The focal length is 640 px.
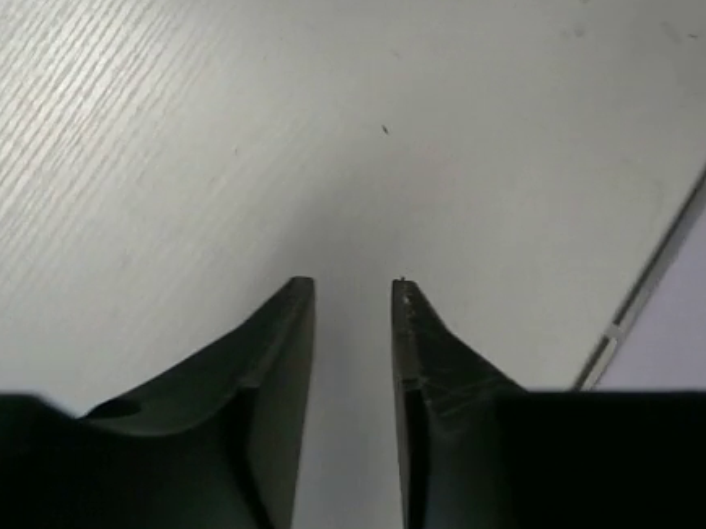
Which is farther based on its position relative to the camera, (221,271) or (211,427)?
(221,271)

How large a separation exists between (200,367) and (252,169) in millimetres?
174

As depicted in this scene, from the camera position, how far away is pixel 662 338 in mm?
324

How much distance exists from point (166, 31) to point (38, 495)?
0.765 feet

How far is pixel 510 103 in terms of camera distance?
0.284m

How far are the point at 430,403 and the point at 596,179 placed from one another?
0.832 feet

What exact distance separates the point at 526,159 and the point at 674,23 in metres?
0.105

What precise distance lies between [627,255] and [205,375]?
27.3 cm

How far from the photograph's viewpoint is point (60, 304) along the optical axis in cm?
24.9

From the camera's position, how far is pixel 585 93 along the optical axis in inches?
11.53

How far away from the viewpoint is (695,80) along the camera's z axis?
308 mm

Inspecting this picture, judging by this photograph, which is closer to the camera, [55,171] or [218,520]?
[218,520]

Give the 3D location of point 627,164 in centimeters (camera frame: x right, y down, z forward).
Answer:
(13.4, -4.9, 30.5)

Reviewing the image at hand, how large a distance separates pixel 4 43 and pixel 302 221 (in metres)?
0.129

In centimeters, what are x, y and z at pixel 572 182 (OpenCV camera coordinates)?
(10.4, -3.9, 29.8)

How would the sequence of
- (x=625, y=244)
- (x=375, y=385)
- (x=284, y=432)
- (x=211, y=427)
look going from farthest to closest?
1. (x=625, y=244)
2. (x=375, y=385)
3. (x=284, y=432)
4. (x=211, y=427)

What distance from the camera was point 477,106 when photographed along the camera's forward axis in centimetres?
28.0

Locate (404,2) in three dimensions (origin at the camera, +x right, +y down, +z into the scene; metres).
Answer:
(0.022, -0.112, 0.265)

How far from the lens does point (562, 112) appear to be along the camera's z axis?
0.291m

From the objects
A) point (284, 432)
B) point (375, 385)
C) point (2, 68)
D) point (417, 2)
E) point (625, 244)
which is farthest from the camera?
point (625, 244)

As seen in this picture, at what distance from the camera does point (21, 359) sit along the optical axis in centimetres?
24.8

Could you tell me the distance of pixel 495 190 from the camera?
28.9 cm

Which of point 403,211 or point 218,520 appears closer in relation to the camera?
point 218,520
